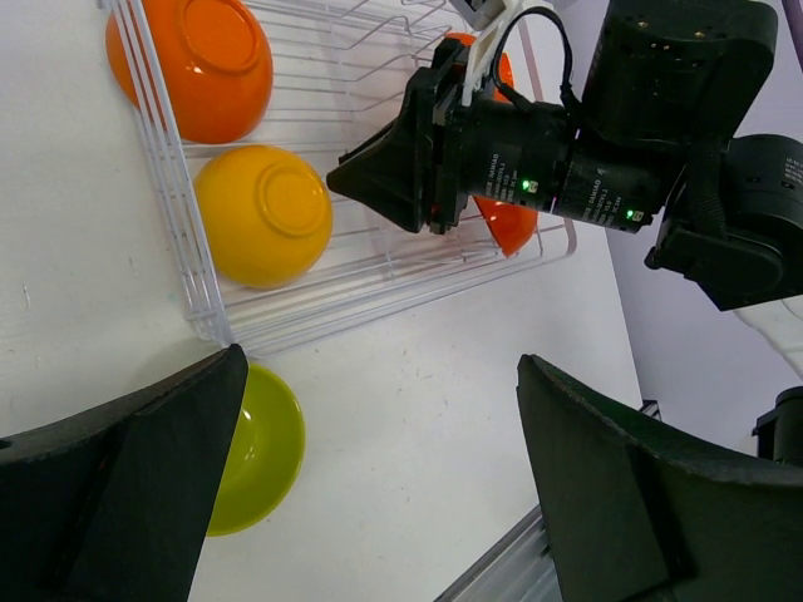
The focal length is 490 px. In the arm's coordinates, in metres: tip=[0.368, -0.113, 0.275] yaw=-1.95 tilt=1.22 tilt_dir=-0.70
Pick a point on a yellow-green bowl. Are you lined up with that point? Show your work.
Yellow-green bowl: at (264, 463)
Where the gripper would land if lowered vertically: (150, 388)
Offset right in the picture ≈ 0.082 m
Offset up in the picture ≈ -0.055 m
Picture right, in the arm's axes = (cos(yaw), sin(yaw)) = (cos(-1.95), sin(-1.95)) = (-0.370, -0.929)
Picture up, in the arm's axes = (-sin(yaw), cos(yaw)) = (0.929, -0.370)
Move = offset right × picture right + offset up × picture up = 0.082 × (-0.370, -0.929) + (-0.055) × (0.929, -0.370) = (-0.081, -0.056) m
Target = tip + move = (0.368, -0.113) + (-0.081, -0.056) = (0.287, -0.169) m
Length of the move = √((-0.081)² + (-0.056)²) = 0.098 m
Lined up (within 0.02 m)? 0.098 ≥ 0.02, so no
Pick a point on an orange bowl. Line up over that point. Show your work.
Orange bowl: at (210, 43)
Where the gripper would land if lowered vertically: (150, 388)
Offset right in the picture ≈ -0.010 m (measured parallel to the ground, though from here the point appears right of the landing spot)
Offset up in the picture ≈ 0.224 m
Picture right, in the arm's axes = (cos(yaw), sin(yaw)) = (cos(-1.95), sin(-1.95)) = (-0.370, -0.929)
Picture up, in the arm's axes = (-sin(yaw), cos(yaw)) = (0.929, -0.370)
Move = offset right × picture right + offset up × picture up = -0.010 × (-0.370, -0.929) + 0.224 × (0.929, -0.370) = (0.212, -0.074) m
Target = tip + move = (0.368, -0.113) + (0.212, -0.074) = (0.580, -0.187) m
Length of the move = √(0.212² + (-0.074)²) = 0.225 m
Already lined up (within 0.02 m)? 0.225 ≥ 0.02, so no
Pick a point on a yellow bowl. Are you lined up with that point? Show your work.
Yellow bowl: at (264, 201)
Where the gripper would land if lowered vertically: (150, 388)
Offset right in the picture ≈ 0.040 m
Offset up in the picture ≈ 0.127 m
Picture right, in the arm's axes = (cos(yaw), sin(yaw)) = (cos(-1.95), sin(-1.95)) = (-0.370, -0.929)
Picture up, in the arm's axes = (-sin(yaw), cos(yaw)) = (0.929, -0.370)
Move = offset right × picture right + offset up × picture up = 0.040 × (-0.370, -0.929) + 0.127 × (0.929, -0.370) = (0.103, -0.084) m
Target = tip + move = (0.368, -0.113) + (0.103, -0.084) = (0.471, -0.197) m
Length of the move = √(0.103² + (-0.084)²) = 0.133 m
Lined up (within 0.02 m)? 0.133 ≥ 0.02, so no
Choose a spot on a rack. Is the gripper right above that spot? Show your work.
Rack: at (346, 55)
Where the gripper would land if lowered vertically: (150, 388)
Offset right in the picture ≈ 0.144 m
Offset up in the picture ≈ 0.339 m
Picture right, in the arm's axes = (cos(yaw), sin(yaw)) = (cos(-1.95), sin(-1.95)) = (-0.370, -0.929)
Picture up, in the arm's axes = (-sin(yaw), cos(yaw)) = (0.929, -0.370)
Move = offset right × picture right + offset up × picture up = 0.144 × (-0.370, -0.929) + 0.339 × (0.929, -0.370) = (0.262, -0.259) m
Target = tip + move = (0.368, -0.113) + (0.262, -0.259) = (0.630, -0.372) m
Length of the move = √(0.262² + (-0.259)²) = 0.368 m
Lined up (within 0.02 m)? 0.368 ≥ 0.02, so no
